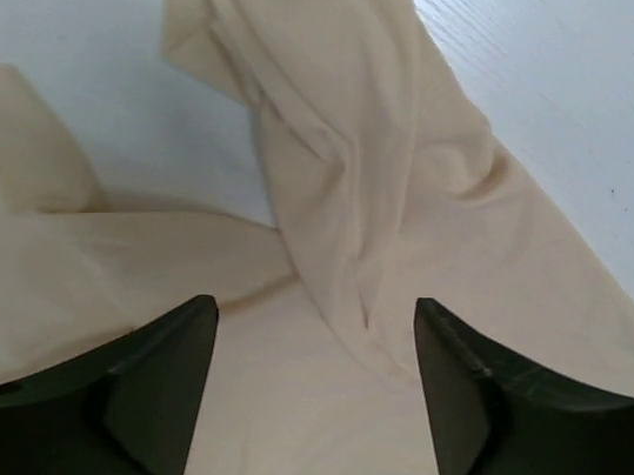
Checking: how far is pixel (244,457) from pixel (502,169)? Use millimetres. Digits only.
269
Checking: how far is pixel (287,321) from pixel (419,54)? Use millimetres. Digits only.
167
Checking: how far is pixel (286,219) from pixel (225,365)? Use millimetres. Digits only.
109
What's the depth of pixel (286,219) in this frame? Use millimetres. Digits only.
253
